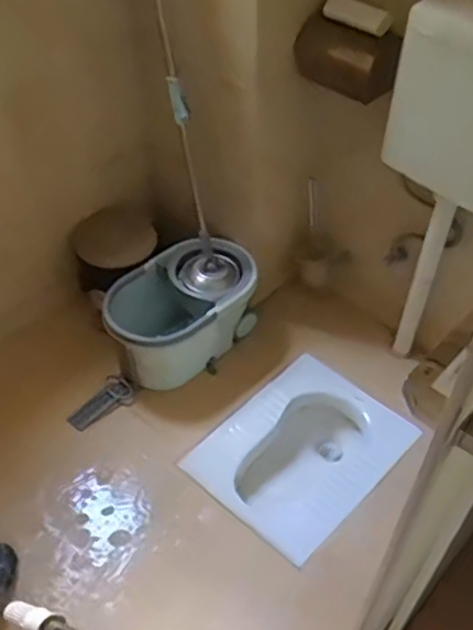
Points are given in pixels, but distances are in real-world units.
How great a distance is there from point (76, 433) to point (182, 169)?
29.52 inches

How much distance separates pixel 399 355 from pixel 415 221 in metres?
0.46

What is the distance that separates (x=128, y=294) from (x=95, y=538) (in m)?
0.61

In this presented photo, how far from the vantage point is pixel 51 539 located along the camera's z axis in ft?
4.82

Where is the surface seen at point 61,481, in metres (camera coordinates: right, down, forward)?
(-0.429, 0.407, 1.605)

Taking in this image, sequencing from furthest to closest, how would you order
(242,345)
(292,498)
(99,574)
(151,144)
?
(242,345)
(151,144)
(292,498)
(99,574)

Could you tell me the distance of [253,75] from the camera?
1.56 m

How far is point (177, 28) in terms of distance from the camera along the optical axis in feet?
5.09

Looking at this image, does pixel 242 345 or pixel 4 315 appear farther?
pixel 242 345

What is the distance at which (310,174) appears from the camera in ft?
5.58

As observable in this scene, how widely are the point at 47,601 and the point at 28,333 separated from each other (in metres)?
0.77

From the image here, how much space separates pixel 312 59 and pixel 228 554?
112.4 centimetres

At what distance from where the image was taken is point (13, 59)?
159.3 centimetres

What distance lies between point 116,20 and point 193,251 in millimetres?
556

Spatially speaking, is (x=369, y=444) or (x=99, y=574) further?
(x=369, y=444)

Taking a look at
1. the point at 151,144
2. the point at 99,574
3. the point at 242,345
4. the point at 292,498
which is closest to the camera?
the point at 99,574

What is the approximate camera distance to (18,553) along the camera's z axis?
144.2 centimetres

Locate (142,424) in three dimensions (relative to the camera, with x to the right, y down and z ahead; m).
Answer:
(-0.245, 0.289, 1.717)

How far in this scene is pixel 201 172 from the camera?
177.1 cm

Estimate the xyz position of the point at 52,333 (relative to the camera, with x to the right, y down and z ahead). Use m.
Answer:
(-0.517, 0.055, 1.877)

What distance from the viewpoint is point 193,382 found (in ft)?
5.85

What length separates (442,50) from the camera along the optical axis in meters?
1.26

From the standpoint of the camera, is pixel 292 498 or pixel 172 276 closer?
pixel 292 498
